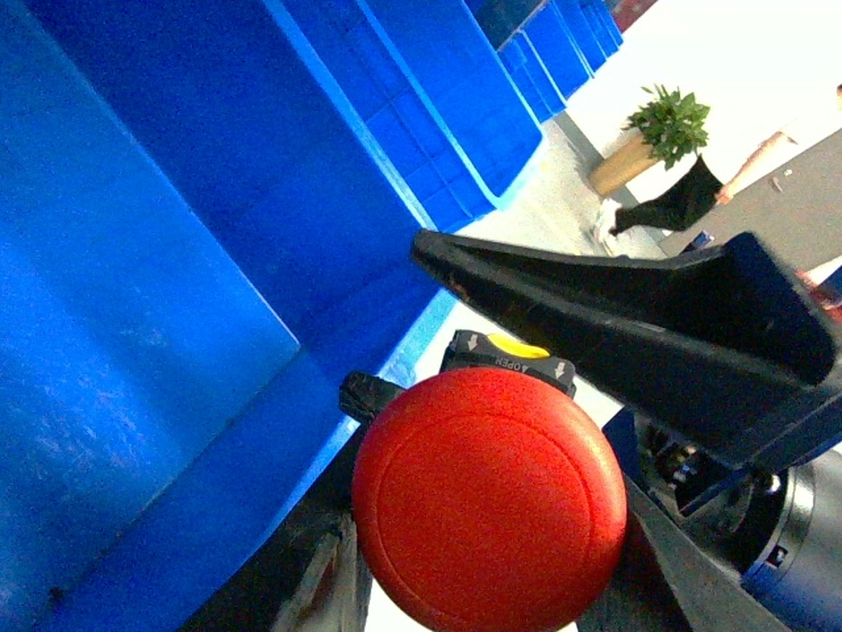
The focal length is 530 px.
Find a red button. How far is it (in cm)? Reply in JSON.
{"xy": [490, 493], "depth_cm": 6.9}
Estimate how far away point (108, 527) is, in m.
0.300
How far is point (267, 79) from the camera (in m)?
0.353
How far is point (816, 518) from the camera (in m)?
0.152
